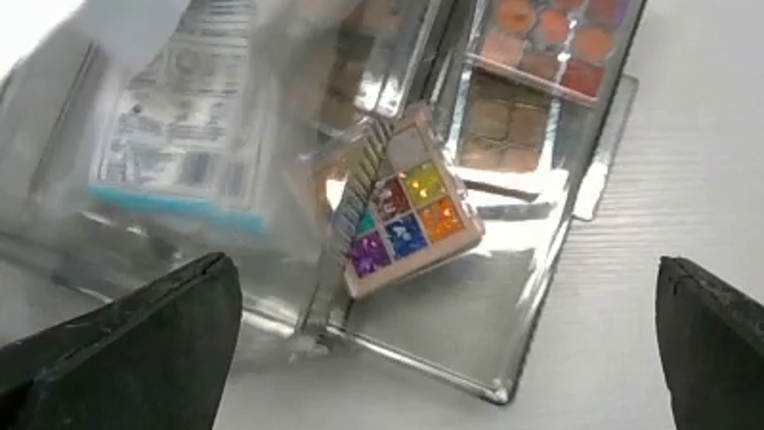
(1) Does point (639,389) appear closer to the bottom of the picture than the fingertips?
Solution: Yes.
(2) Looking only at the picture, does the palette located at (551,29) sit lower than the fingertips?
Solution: No.
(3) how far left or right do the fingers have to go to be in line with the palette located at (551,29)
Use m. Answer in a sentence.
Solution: For the fingers to line up with the palette located at (551,29), the hand should shift 0.043 m right.
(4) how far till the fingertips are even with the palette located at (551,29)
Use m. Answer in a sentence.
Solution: Along where the gripper points, the separation between its tips and the palette located at (551,29) is 0.209 m.
